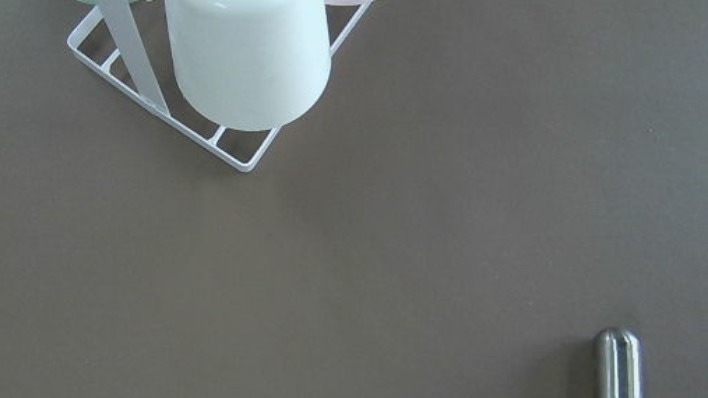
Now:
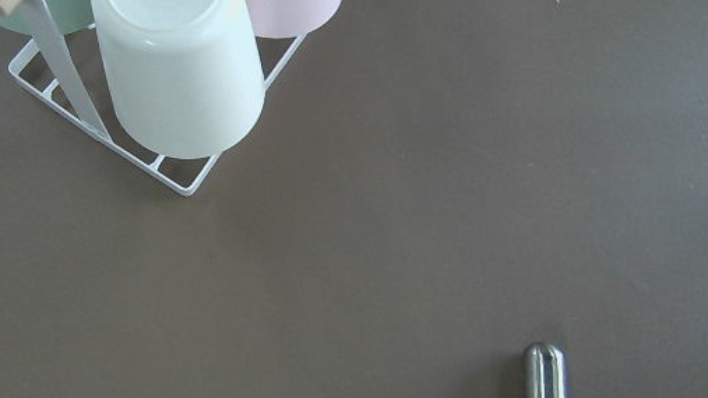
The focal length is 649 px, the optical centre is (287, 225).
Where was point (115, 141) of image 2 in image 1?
[173, 115]
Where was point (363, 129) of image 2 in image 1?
[427, 103]
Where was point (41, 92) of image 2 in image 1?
[99, 66]
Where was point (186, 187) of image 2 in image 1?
[245, 163]
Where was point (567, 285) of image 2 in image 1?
[642, 268]
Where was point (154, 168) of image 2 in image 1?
[212, 142]
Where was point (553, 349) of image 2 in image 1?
[628, 335]
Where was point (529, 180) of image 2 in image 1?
[603, 158]
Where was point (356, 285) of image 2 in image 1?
[419, 265]
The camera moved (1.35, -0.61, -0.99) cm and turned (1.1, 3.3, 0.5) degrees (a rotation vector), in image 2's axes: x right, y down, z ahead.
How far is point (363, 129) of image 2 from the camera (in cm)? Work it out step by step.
In image 1: (427, 103)
Lens distortion: small
Corrected for the turn = (427, 103) rotated by (-1.1, -3.3, -0.5) degrees = (387, 116)
Parallax in x = 387 - 363 = 24 px
Pixels from centre = 387 - 287 = 100 px
Depth = (focal length * move right - pixels from centre * move ahead) / parallax = (649 * 1.35 - 100 * (-0.99)) / 24 = (876.15 - (-99)) / 24 = 975.15 / 24 = 40.6 cm
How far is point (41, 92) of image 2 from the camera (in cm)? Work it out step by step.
In image 1: (99, 66)
Lens distortion: small
Corrected for the turn = (99, 66) rotated by (-1.1, -3.3, -0.5) degrees = (57, 78)
Parallax in x = 57 - 41 = 16 px
Pixels from centre = 57 - 287 = -230 px
Depth = (focal length * move right - pixels from centre * move ahead) / parallax = (649 * 1.35 - (-230) * (-0.99)) / 16 = (876.15 - 227.7) / 16 = 648.45 / 16 = 40.5 cm
